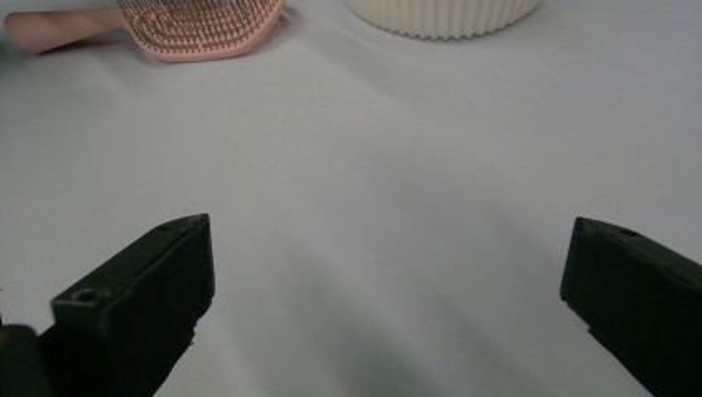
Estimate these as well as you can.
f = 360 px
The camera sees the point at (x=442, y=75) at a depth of 20.8 centimetres.
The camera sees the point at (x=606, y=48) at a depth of 20.0 centimetres.
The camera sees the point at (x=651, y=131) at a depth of 16.3 centimetres.
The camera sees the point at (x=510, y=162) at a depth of 16.6 centimetres.
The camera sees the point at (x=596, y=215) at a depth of 14.4 centimetres.
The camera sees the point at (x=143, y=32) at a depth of 26.6 centimetres.
